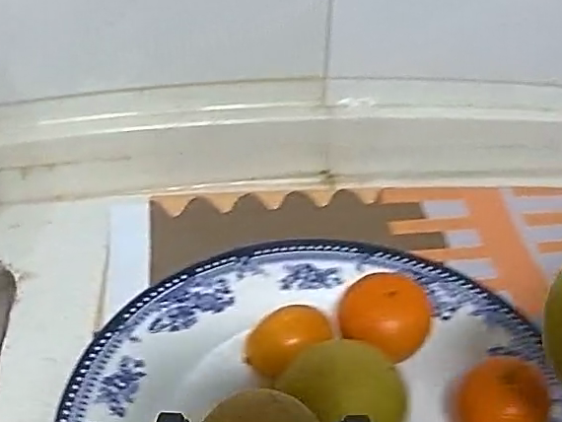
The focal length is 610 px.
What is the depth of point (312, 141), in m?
0.353
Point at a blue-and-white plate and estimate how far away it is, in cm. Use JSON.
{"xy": [173, 349], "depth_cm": 26.0}
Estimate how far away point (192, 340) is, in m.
0.264
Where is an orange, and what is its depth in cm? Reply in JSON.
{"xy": [386, 309], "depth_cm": 24.5}
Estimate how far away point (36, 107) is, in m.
0.329
